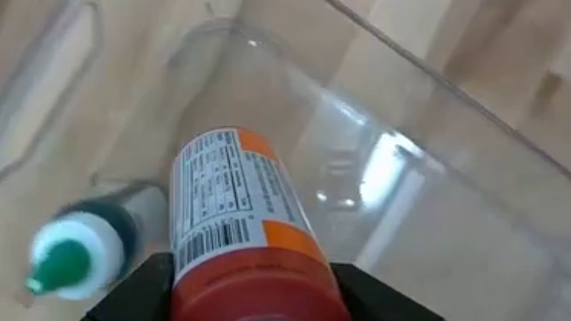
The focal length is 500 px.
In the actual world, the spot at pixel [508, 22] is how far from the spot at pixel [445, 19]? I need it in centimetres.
A straight line from the spot at pixel [508, 22] to the spot at pixel [445, 19] would be 2.9 cm long.
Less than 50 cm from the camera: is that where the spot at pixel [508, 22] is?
yes
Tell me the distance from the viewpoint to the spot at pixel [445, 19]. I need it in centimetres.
In camera coordinates, the spot at pixel [445, 19] has a depth of 25.5 cm.
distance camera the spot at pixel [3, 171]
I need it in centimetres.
The spot at pixel [3, 171] is at a depth of 24.6 cm.
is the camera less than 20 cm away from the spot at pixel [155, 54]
no
